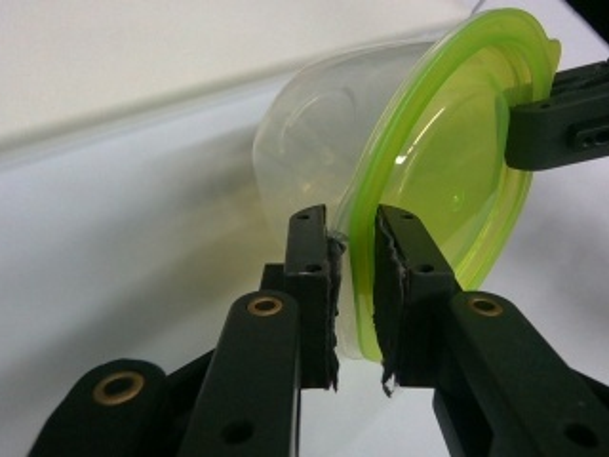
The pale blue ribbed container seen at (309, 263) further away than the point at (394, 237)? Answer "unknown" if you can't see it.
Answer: unknown
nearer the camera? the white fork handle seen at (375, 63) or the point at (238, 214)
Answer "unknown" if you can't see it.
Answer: unknown
